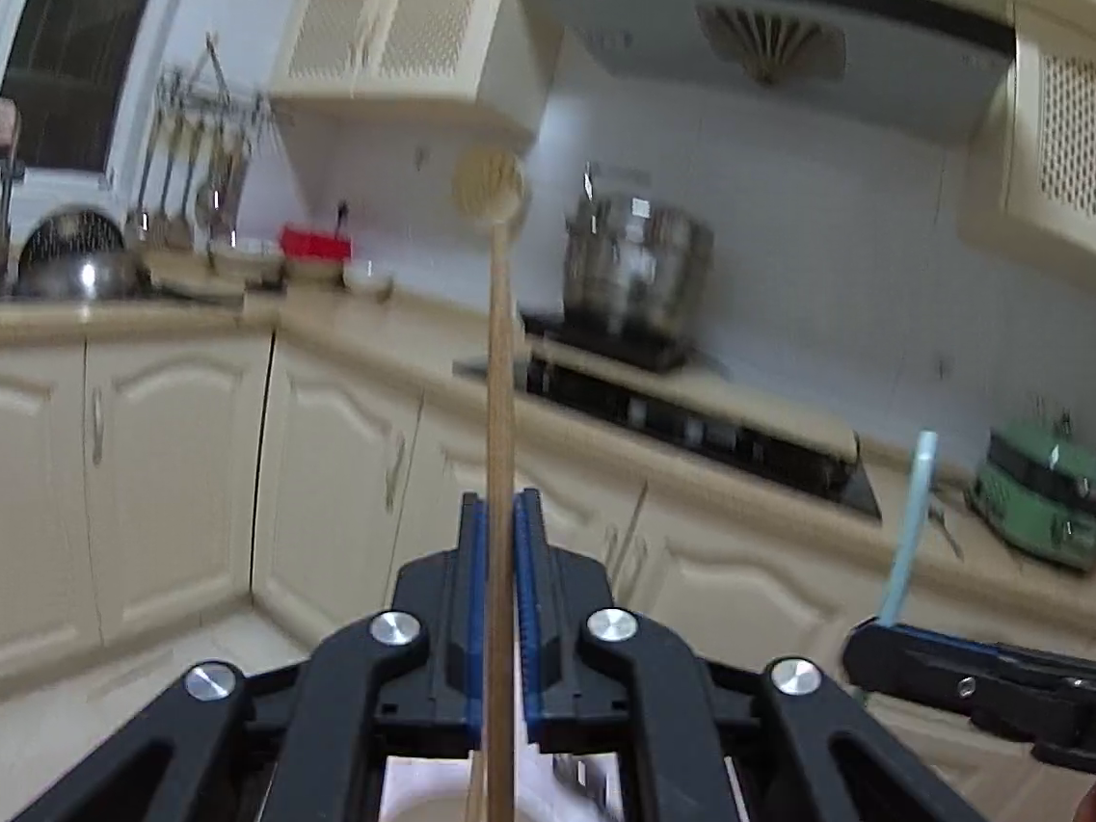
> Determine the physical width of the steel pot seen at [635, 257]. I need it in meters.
0.27 meters
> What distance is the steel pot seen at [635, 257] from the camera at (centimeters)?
101 centimeters
